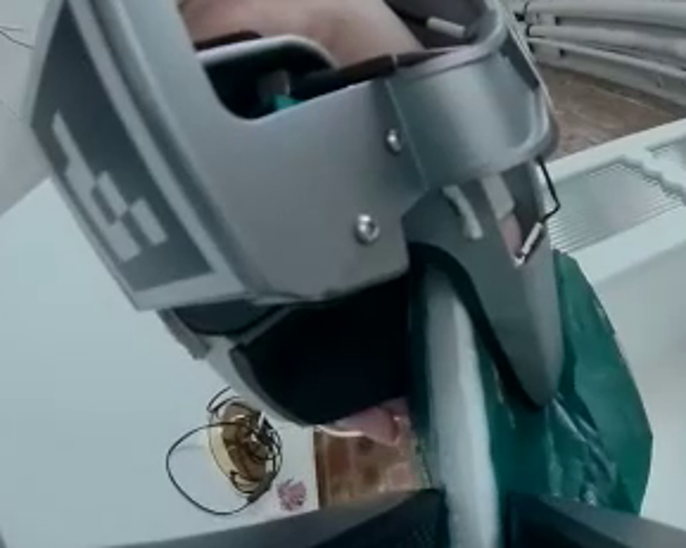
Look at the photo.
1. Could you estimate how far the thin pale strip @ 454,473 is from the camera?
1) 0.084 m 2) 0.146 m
1
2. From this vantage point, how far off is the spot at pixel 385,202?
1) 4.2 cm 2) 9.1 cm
2
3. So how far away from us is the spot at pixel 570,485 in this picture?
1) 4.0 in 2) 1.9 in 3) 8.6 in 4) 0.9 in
1
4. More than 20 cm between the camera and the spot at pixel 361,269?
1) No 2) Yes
1
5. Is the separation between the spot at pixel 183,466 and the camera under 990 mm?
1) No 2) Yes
2
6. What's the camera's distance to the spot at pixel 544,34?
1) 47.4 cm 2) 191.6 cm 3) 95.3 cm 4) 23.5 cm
2
